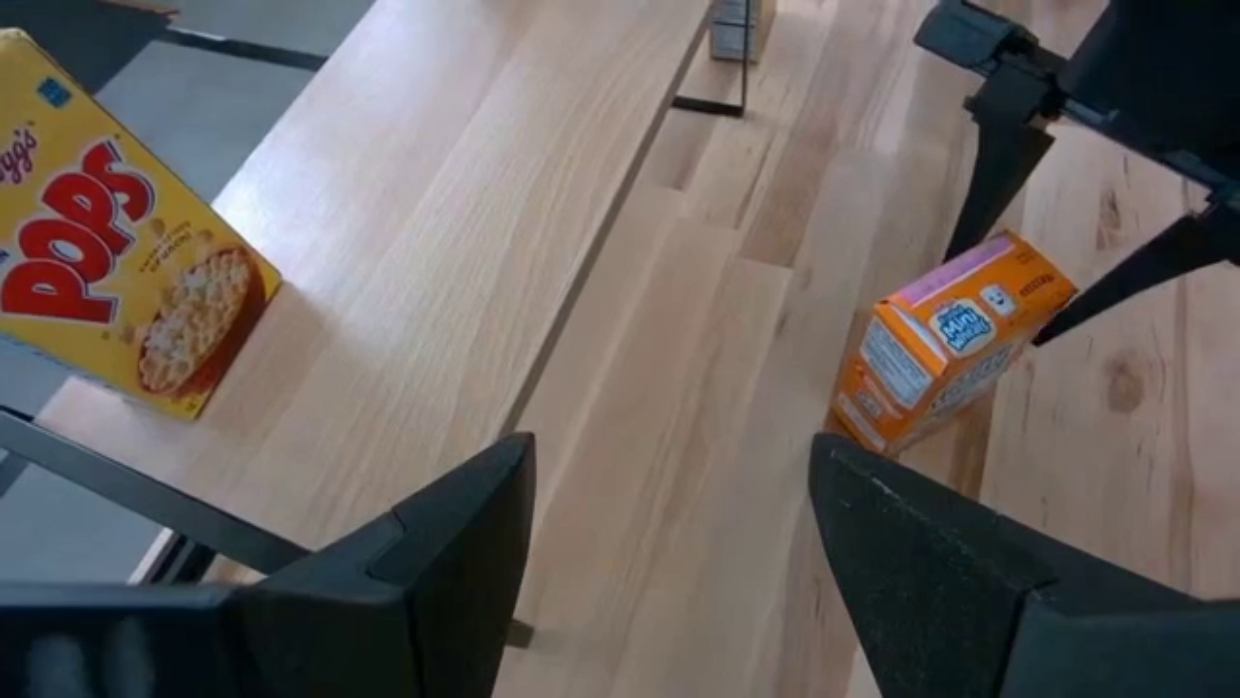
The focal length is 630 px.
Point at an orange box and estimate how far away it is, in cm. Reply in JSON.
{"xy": [952, 359], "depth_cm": 24.9}
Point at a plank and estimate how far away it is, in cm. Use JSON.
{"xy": [485, 253], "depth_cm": 27.1}
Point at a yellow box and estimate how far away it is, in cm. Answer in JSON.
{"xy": [117, 253], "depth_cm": 20.9}
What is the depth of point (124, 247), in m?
0.211
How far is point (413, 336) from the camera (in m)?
0.256
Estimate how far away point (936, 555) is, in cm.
7.0
